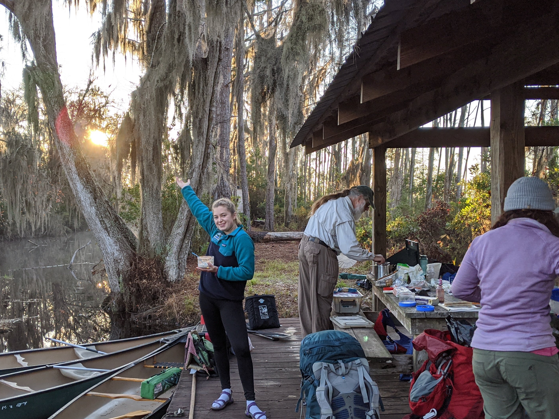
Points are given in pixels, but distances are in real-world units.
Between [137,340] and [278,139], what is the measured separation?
16537 millimetres

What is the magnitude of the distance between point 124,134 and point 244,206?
335 inches

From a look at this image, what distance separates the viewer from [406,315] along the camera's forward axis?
3882 mm

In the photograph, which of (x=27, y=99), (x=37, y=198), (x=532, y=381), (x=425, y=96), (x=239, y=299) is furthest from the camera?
(x=37, y=198)

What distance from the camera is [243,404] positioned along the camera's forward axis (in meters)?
4.21

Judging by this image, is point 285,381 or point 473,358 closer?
point 473,358

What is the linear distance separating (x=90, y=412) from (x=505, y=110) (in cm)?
482

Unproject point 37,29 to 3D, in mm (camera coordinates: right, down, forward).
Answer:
(-5668, -4207, 11222)

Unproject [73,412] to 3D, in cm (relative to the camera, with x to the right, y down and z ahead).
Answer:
(-207, 205, 466)

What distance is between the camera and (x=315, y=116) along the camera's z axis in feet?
19.9

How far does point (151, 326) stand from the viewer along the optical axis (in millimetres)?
10796

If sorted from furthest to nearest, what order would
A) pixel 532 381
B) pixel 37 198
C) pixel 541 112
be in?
1. pixel 37 198
2. pixel 541 112
3. pixel 532 381

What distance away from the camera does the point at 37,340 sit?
412 inches

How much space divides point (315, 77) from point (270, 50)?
5133 mm

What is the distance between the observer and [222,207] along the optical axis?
380 cm

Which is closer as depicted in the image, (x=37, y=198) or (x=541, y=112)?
(x=541, y=112)

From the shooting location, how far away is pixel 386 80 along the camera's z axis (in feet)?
14.3

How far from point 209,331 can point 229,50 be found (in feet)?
34.7

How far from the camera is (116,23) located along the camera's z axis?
10961mm

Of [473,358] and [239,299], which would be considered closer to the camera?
[473,358]

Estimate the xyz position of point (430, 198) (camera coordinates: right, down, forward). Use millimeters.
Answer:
(5802, -404, 19428)

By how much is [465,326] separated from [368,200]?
1.51 m

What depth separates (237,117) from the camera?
21977 mm
